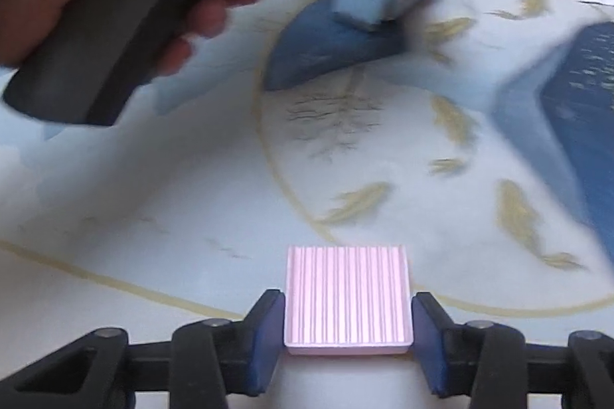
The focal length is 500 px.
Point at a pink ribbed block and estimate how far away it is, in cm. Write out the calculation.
Position in the image: (348, 297)
Opposite edges: (349, 247), (349, 355)
Size in pixels = 355 - 247 = 108 px
Physical size: about 3.5 cm
Distance = focal length * physical size / size in pixels = 500 * 3.5 / 108 = 16.2 cm
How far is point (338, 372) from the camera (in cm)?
16.3
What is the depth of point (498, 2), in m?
0.288
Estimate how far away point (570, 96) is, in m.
0.241
